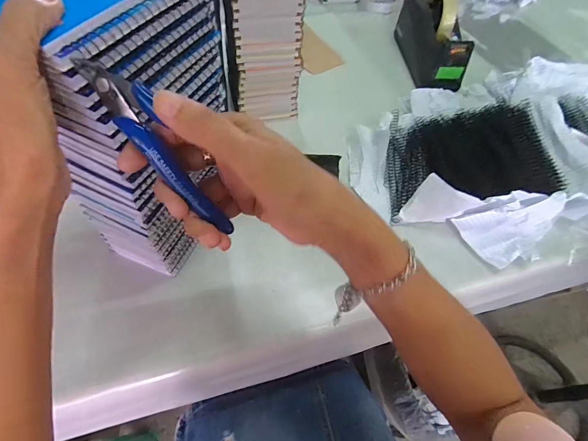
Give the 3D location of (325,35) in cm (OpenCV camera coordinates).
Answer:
(6.3, -37.1, 68.1)

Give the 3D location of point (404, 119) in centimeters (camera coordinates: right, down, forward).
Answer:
(18.1, -16.5, 55.6)

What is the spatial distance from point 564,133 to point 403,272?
0.485 m

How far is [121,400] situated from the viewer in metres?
0.346

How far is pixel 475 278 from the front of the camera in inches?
16.85

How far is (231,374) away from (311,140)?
1.202 ft

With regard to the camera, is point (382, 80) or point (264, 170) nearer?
point (264, 170)

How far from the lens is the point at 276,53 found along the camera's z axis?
0.467 meters

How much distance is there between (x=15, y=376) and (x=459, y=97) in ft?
2.166

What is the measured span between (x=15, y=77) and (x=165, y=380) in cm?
31.9

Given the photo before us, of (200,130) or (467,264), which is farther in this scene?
(467,264)

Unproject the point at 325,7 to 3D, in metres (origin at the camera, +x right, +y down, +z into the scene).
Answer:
(0.068, -0.455, 0.722)

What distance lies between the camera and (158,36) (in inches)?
8.88

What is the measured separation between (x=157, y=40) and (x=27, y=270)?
163 millimetres

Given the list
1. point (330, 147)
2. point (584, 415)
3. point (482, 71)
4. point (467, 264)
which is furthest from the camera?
point (584, 415)

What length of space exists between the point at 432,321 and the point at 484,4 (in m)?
0.862

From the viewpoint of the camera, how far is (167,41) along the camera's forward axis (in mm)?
234

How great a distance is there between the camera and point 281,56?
471mm

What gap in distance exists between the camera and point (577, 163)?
0.504m

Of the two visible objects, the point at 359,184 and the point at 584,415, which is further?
the point at 584,415

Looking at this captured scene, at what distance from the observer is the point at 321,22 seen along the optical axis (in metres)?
0.702

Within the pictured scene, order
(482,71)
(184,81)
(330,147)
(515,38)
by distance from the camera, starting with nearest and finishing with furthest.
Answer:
(184,81) → (330,147) → (482,71) → (515,38)

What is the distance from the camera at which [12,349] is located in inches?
7.39
